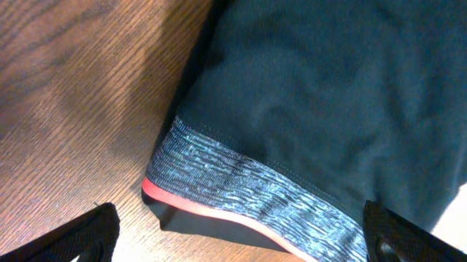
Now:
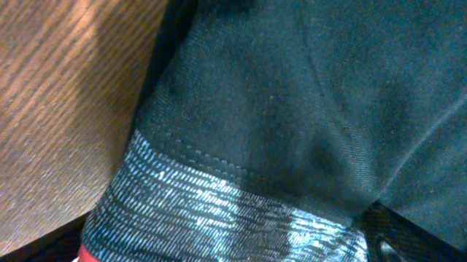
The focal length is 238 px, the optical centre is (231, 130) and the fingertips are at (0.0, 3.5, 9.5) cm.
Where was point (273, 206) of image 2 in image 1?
[247, 160]
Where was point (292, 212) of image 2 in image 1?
[260, 166]
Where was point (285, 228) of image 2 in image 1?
[256, 176]
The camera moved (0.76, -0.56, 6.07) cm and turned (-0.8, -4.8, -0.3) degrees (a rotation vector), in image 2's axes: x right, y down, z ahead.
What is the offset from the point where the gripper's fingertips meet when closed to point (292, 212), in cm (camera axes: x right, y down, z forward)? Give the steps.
Match in image 1: (260, 166)
Lens distortion: small
Without the rotation = (260, 166) rotated by (0.8, 4.8, 0.3) degrees = (280, 163)
Disparity in y = 163 - 212 = -49 px
Pixels from centre = 163 - 130 = 33 px
Depth = (focal length · move down - pixels from centre · move ahead) / disparity = (238 · (-0.56) - 33 · 6.07) / (-49) = (-133.28 - 200.31) / (-49) = -333.59 / (-49) = 6.8 cm
Right of the camera = (x - centre x) · depth / focal length = (292 - 231) · 6.8 / 238 = 1.7 cm
Down from the camera = (y - centre y) · depth / focal length = (212 - 130) · 6.8 / 238 = 2.3 cm
Offset = (right, down, depth) - fingertips = (1.7, 2.3, 6.8) - (0.0, 3.5, 9.5) = (1.7, -1.2, -2.7) cm
Between the fingers? no
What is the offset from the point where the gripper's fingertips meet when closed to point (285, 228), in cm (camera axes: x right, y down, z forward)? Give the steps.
Match in image 1: (256, 176)
Lens distortion: small
Without the rotation = (256, 176) rotated by (0.8, 4.8, 0.3) degrees = (276, 173)
Disparity in y = 173 - 228 = -55 px
Pixels from centre = 173 - 130 = 43 px
Depth = (focal length · move down - pixels from centre · move ahead) / disparity = (238 · (-0.56) - 43 · 6.07) / (-55) = (-133.28 - 261.01) / (-55) = -394.29 / (-55) = 7.2 cm
Right of the camera = (x - centre x) · depth / focal length = (285 - 231) · 7.2 / 238 = 1.6 cm
Down from the camera = (y - centre y) · depth / focal length = (228 - 130) · 7.2 / 238 = 3.0 cm
Offset = (right, down, depth) - fingertips = (1.6, 3.0, 7.2) - (0.0, 3.5, 9.5) = (1.6, -0.5, -2.3) cm
Between the fingers? maybe
